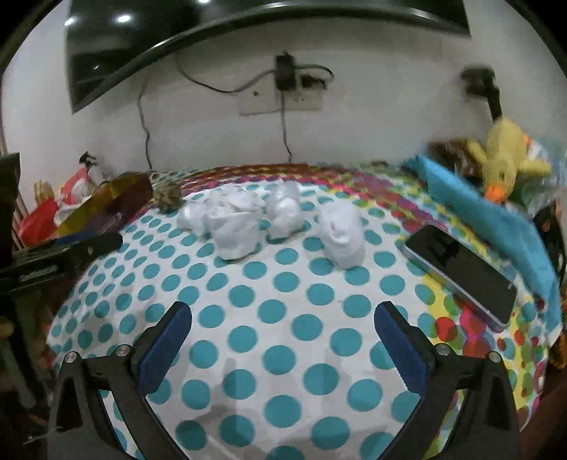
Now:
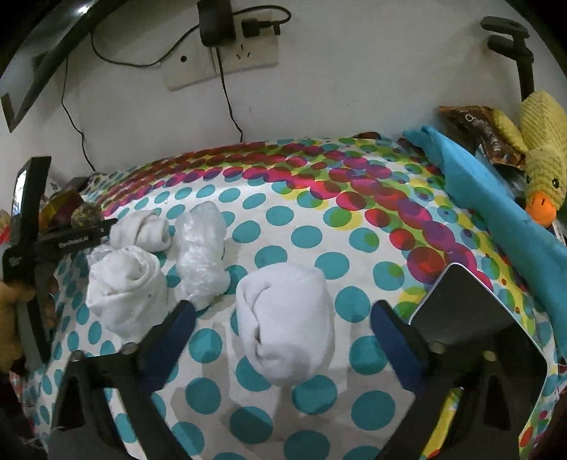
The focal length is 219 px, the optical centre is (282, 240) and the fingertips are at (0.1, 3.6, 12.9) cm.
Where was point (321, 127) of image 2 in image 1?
[348, 156]
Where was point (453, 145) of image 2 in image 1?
[433, 164]
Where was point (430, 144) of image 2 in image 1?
[419, 166]
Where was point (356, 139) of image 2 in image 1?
[371, 165]
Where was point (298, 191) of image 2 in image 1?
[335, 190]
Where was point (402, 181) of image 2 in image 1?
[400, 189]
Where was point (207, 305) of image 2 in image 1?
[287, 236]
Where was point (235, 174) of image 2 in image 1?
[291, 180]
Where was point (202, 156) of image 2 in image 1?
[261, 168]
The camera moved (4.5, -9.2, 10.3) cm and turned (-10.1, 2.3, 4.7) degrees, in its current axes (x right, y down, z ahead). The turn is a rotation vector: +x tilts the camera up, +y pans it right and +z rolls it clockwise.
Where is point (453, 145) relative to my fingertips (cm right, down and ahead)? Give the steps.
Match in image 1: (433, 164)
Lens distortion: too large to triangulate
Estimated depth ≈ 15.5 cm
Right of the camera ≈ 17.3 cm
Down from the camera ≈ -9.6 cm
From the fingertips = (right, down, depth) − fingertips = (17.3, -9.6, 15.5) − (0.1, 3.6, 12.9) = (17.2, -13.2, 2.6) cm
Is that point where the fingertips would close? no
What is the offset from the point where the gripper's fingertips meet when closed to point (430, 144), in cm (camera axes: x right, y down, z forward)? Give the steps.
Match in image 1: (419, 166)
Lens distortion: large, but it has little effect on this depth
Without the rotation = (419, 166) rotated by (10.1, -2.3, -4.7) degrees = (409, 111)
Shift in y = 111 − 144 = -33 px
Pixels from centre = 111 − 240 = -129 px
Depth = (focal length × move down − pixels from centre × move ahead) / shift = (219 × (-9.2) − (-129) × 10.3) / (-33) = (-2014.8 − (-1328.7)) / (-33) = -686.1 / (-33) = 20.8 cm
Right of the camera ≈ 18.5 cm
Down from the camera ≈ -11.9 cm
From the fingertips = (right, down, depth) − fingertips = (18.5, -11.9, 20.8) − (0.1, 3.6, 12.9) = (18.4, -15.5, 7.9) cm
Is that point where the fingertips would close? no
